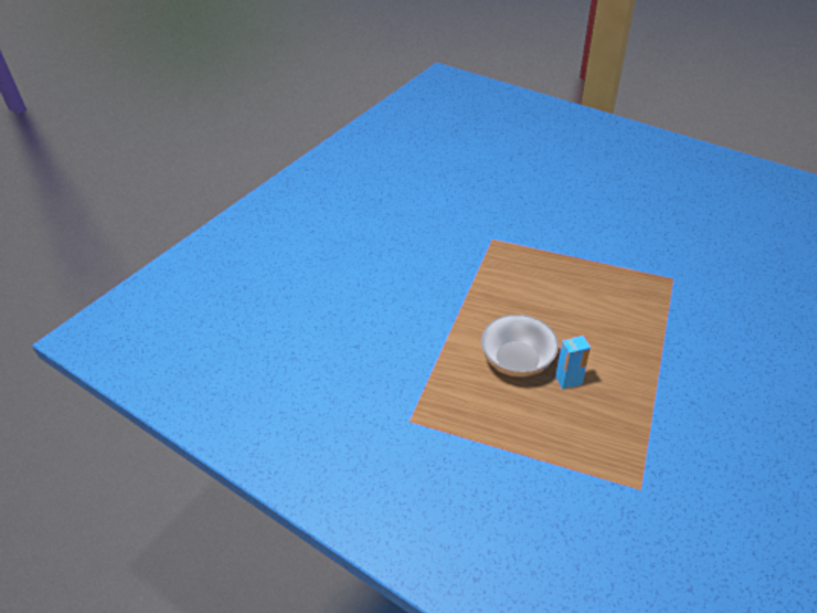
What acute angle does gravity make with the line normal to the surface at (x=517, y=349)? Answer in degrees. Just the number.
1
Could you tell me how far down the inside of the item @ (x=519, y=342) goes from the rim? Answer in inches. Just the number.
1.2
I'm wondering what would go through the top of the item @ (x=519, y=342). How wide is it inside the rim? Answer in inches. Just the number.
3.7
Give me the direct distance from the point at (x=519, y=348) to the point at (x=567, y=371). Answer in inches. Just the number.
3.5
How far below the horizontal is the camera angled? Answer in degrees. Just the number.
45
